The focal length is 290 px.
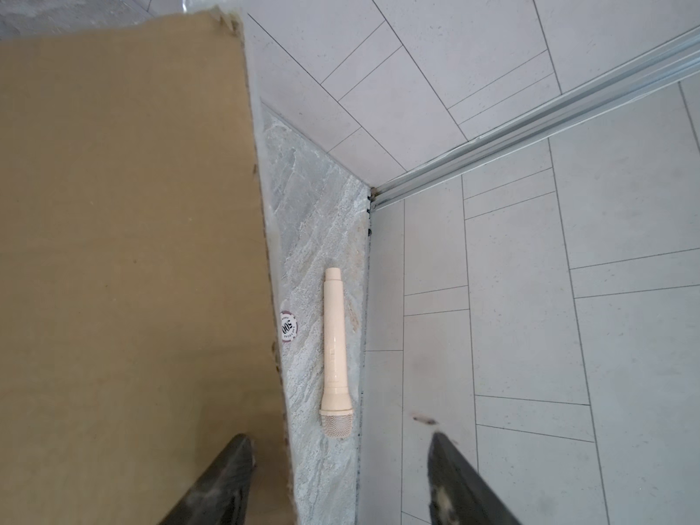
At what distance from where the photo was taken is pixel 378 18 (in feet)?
1.25

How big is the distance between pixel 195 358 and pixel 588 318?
454 millimetres

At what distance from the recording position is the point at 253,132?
0.11 metres

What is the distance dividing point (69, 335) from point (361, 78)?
46.2 cm

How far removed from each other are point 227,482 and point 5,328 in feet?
0.33

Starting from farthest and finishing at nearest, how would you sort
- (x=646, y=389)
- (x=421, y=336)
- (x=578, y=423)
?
(x=421, y=336) > (x=578, y=423) > (x=646, y=389)

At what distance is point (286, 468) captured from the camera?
0.296 ft

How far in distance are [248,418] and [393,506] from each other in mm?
505

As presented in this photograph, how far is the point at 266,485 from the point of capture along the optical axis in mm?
90

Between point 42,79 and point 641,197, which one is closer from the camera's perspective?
point 42,79

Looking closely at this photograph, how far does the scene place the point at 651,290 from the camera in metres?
0.35

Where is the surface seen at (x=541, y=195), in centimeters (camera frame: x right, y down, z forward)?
(28.4, -9.1, 46.4)

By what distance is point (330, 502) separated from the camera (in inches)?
16.04

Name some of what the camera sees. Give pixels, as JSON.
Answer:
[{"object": "poker chip", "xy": [288, 326]}]

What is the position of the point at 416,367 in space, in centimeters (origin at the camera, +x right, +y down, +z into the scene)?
(11.5, 17.4, 51.2)

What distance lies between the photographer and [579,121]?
0.45m

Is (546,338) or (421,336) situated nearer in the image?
(546,338)

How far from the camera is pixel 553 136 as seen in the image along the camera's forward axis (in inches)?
18.80
